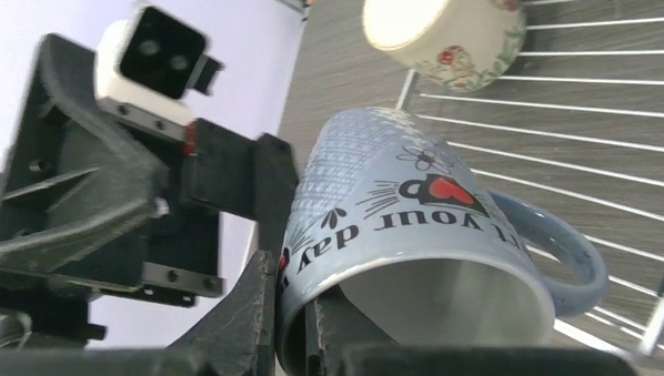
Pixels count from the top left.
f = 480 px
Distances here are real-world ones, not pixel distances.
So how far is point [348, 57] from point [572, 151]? approx. 405mm
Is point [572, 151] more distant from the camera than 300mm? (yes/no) yes
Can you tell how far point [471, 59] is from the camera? approx. 433mm
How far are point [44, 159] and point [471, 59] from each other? approx. 359mm
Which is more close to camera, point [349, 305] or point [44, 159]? point [349, 305]
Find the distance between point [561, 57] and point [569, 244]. approx. 377mm
